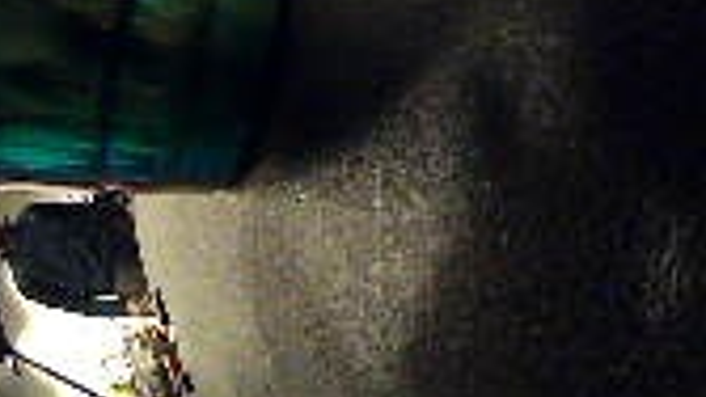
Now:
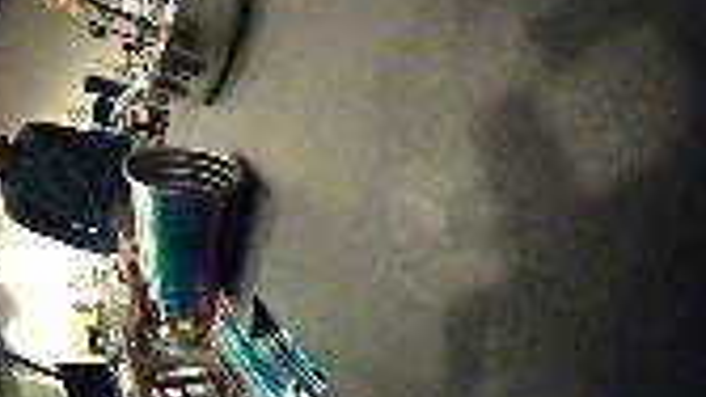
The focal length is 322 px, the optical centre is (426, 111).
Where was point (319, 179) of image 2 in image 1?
hidden
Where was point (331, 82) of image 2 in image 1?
hidden
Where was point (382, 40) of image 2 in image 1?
hidden
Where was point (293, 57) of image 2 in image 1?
hidden
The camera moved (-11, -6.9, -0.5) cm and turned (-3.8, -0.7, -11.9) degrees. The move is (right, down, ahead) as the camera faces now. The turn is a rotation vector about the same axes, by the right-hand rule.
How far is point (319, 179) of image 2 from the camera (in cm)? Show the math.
Same point in image 1: hidden, so can't triangulate
Depth ≈ 18.6 cm
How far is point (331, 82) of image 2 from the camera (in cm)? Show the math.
Same point in image 1: hidden, so can't triangulate
Depth ≈ 20.2 cm
